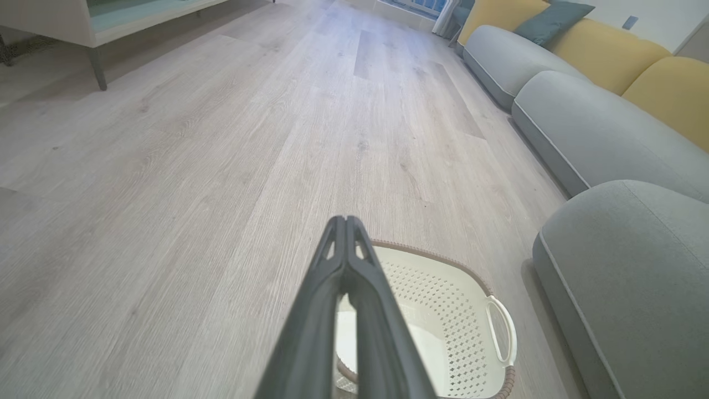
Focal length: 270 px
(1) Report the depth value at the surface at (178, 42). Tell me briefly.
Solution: Depth: 125 cm.
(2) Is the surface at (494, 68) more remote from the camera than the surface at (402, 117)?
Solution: Yes
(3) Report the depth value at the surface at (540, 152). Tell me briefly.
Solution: 140 cm, roughly.
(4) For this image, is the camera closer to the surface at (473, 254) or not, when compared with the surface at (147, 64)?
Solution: Yes
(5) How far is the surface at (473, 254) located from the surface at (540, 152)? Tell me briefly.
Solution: I get 98 cm.
